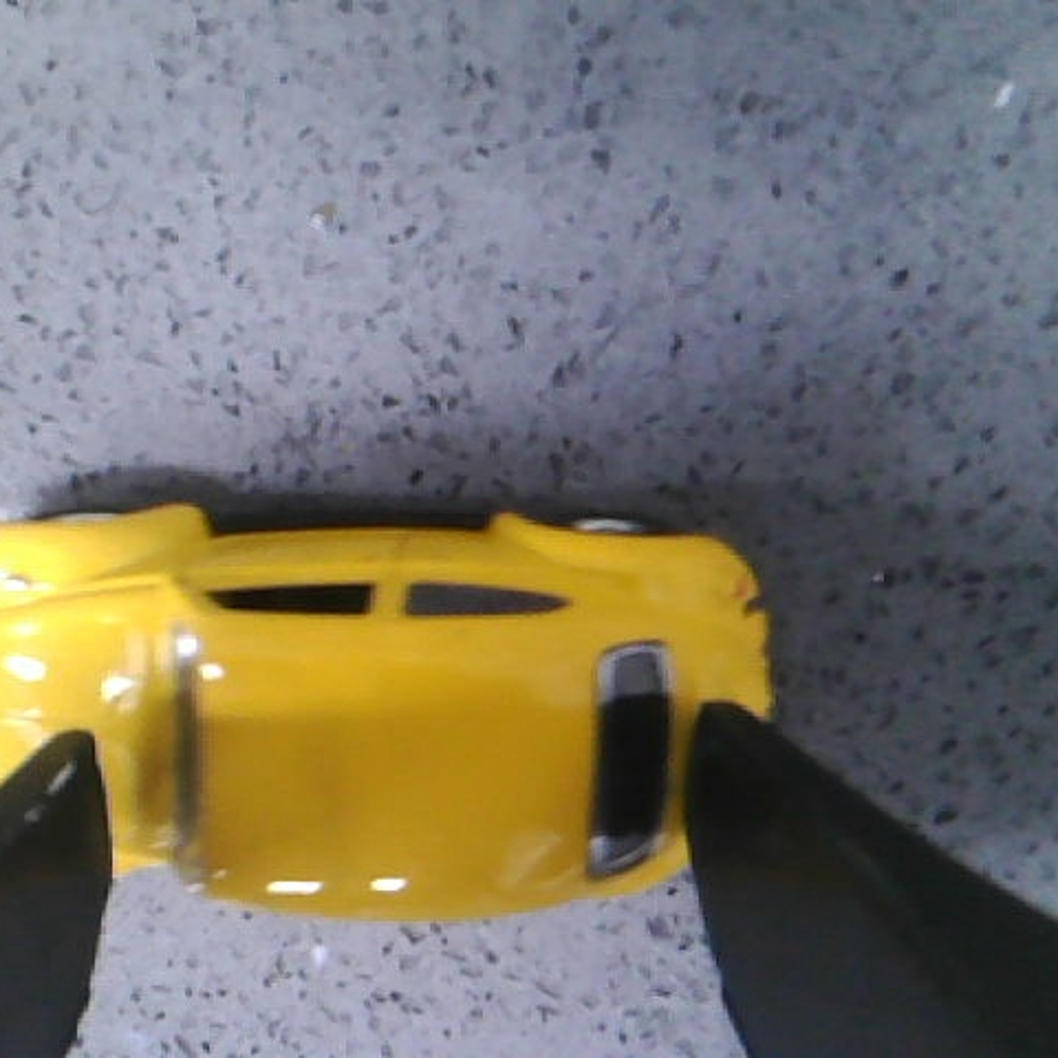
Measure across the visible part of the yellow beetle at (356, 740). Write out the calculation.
Physical size ≈ 4.3 cm
Opposite edges: (352, 915), (363, 529)
Size in pixels = √((363 - 352)² + (915 - 529)²) = 386 px
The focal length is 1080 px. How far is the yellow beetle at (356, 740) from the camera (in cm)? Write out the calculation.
Depth = focal length · physical size / size in pixels = 1080 · 4.3 / 386 = 12.0 cm
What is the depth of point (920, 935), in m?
0.072
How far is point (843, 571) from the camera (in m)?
0.148
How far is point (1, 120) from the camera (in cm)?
14.8
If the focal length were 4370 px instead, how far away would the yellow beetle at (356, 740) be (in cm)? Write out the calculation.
Depth = focal length · physical size / size in pixels = 4370 · 4.3 / 386 = 48.7 cm
